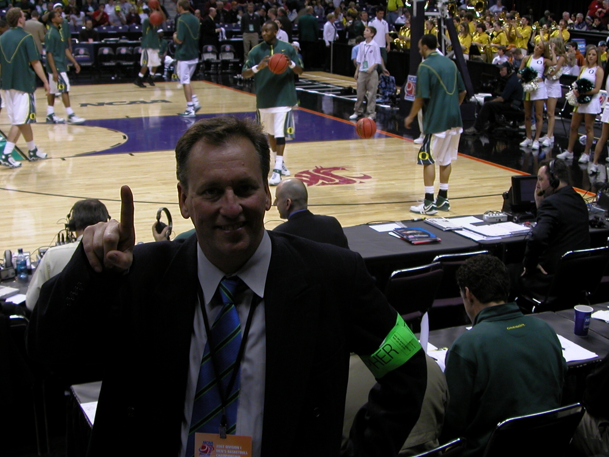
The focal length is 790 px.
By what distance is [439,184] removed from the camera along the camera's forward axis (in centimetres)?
860

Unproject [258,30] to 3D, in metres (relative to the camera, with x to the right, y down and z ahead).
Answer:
(-1.22, -5.30, 21.18)

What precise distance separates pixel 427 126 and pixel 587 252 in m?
3.05

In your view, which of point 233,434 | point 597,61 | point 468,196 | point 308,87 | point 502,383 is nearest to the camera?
point 233,434

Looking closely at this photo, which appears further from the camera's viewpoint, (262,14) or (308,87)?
(262,14)

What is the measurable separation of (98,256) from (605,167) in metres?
9.72

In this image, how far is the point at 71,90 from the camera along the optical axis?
17.0 metres

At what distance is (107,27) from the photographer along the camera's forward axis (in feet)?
68.0

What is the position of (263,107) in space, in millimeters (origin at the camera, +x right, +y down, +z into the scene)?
(-479, -1412, 9269)

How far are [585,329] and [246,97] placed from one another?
1269cm

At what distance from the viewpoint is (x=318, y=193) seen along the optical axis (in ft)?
29.4

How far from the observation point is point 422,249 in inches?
223

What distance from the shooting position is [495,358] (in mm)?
3157

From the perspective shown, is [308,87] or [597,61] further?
[308,87]

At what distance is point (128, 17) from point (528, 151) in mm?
13415

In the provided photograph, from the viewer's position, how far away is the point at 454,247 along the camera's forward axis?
19.0 ft

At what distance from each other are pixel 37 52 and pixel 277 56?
3.16m

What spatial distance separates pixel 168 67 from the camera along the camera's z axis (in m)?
19.4

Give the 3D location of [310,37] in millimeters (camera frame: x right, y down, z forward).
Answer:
(168, -5049, 20941)

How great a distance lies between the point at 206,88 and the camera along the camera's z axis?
17.6 meters

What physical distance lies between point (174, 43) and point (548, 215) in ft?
32.8

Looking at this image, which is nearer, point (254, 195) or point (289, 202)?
point (254, 195)

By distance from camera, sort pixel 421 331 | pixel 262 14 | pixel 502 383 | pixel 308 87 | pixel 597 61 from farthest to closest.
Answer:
pixel 262 14 → pixel 308 87 → pixel 597 61 → pixel 421 331 → pixel 502 383
